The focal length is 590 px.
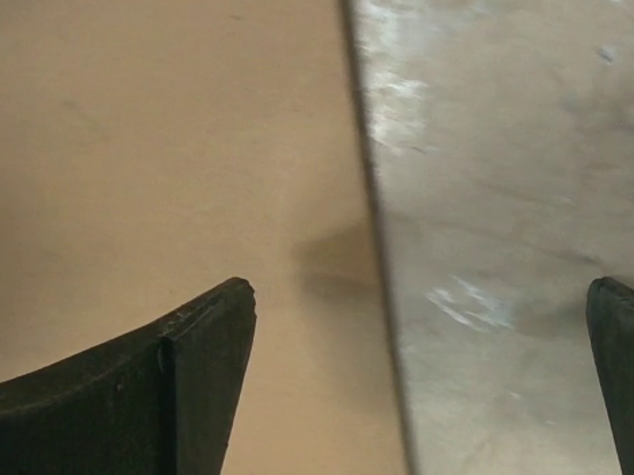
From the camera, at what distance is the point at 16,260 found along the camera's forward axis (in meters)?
0.213

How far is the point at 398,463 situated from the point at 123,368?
110mm

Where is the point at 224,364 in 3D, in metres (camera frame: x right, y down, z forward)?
(-0.019, 0.027, 0.133)

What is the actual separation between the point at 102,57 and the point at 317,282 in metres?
0.088

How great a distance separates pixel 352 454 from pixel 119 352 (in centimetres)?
10.4

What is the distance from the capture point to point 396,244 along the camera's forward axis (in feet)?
0.522

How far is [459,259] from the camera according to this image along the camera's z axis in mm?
153

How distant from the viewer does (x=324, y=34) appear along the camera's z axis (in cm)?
15.1

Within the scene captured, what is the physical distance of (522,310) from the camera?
15.0 centimetres

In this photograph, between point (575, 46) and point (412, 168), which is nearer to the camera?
point (575, 46)

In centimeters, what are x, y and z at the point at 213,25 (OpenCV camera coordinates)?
(-2.7, -5.6, 16.2)

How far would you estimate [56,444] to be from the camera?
0.077 metres

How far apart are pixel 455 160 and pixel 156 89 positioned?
0.284ft

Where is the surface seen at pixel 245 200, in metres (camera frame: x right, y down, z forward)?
(-0.019, -0.010, 0.173)

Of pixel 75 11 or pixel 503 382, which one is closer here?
pixel 503 382

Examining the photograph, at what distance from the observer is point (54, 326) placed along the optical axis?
21.5 cm

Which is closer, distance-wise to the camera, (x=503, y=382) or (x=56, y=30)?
(x=503, y=382)

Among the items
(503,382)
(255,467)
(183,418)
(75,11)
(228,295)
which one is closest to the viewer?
(183,418)

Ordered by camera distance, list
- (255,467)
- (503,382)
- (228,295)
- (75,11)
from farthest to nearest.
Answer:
(255,467)
(75,11)
(503,382)
(228,295)

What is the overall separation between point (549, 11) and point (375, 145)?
0.176ft

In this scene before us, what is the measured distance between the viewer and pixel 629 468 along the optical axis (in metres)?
0.112

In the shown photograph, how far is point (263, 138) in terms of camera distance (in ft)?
0.543

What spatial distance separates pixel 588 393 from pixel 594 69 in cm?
8.5
